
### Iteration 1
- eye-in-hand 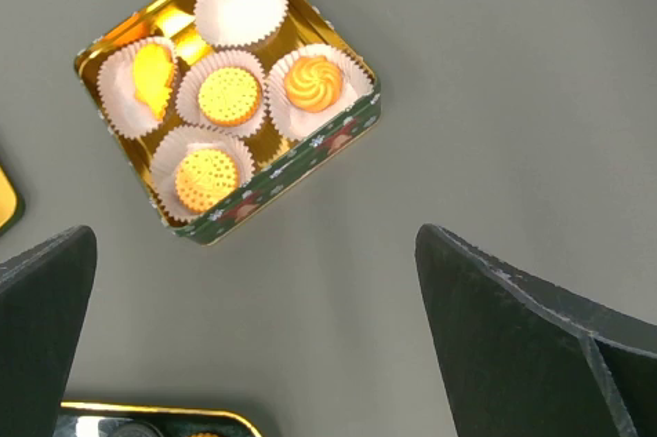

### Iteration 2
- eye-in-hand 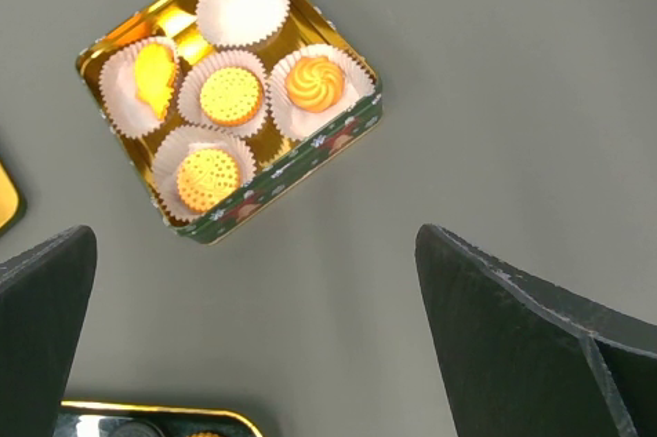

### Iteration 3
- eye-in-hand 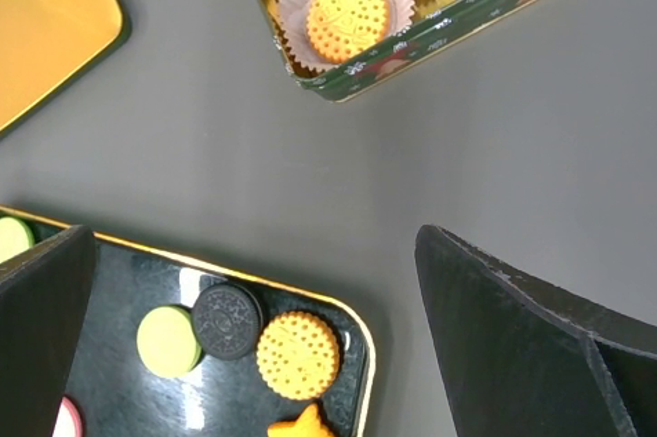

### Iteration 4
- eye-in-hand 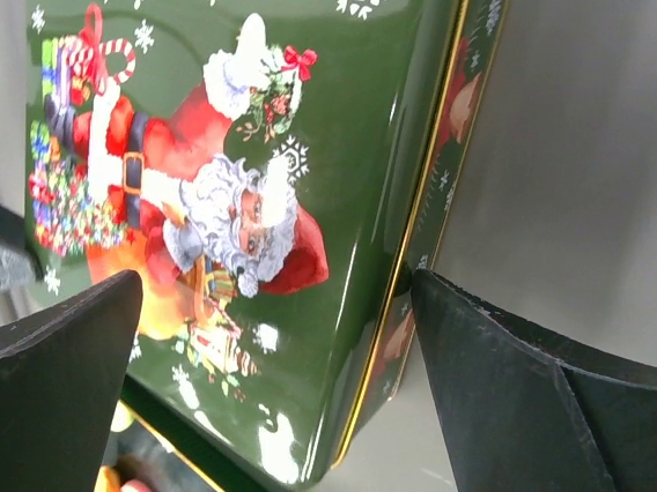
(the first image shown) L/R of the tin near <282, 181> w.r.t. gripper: Right.
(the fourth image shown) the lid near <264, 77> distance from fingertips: 6.5 cm.
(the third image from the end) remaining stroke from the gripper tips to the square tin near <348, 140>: 17.9 cm.
